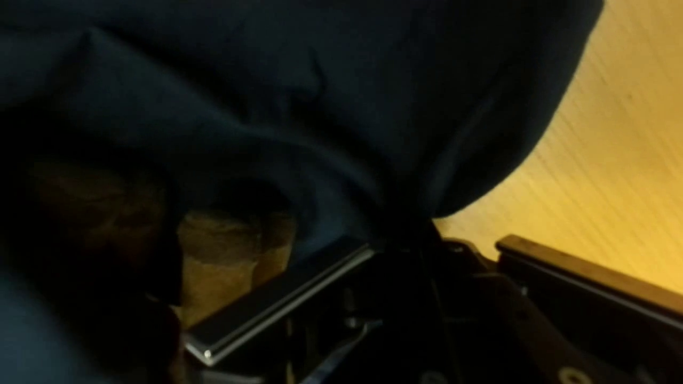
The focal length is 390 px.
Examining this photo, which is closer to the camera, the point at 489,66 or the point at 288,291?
the point at 288,291

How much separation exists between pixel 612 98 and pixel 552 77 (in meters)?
0.038

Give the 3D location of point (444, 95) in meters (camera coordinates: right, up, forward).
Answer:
(0.043, 0.041, 0.166)

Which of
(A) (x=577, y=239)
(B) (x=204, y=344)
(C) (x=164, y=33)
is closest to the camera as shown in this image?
(B) (x=204, y=344)

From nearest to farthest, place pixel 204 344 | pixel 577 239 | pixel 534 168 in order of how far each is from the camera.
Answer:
pixel 204 344 → pixel 534 168 → pixel 577 239

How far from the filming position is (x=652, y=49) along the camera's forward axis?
0.165 metres

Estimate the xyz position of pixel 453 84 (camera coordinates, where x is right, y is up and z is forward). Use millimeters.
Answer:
(47, 46, 165)

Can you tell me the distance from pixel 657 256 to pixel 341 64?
21.7 cm

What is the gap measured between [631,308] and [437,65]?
0.357ft

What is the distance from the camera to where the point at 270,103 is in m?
0.167

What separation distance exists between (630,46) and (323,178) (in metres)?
0.141

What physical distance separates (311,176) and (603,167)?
0.145 metres

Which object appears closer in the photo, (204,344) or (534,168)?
(204,344)

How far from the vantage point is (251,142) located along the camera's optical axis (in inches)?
6.83

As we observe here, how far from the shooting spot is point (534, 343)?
7.8 centimetres

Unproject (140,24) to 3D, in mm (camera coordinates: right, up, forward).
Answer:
(-78, 65, 151)

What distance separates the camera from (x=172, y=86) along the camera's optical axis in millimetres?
157

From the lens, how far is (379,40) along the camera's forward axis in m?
0.156

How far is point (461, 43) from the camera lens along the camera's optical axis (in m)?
0.159

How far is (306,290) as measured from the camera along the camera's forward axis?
0.104 meters

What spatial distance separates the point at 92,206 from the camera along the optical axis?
147 millimetres
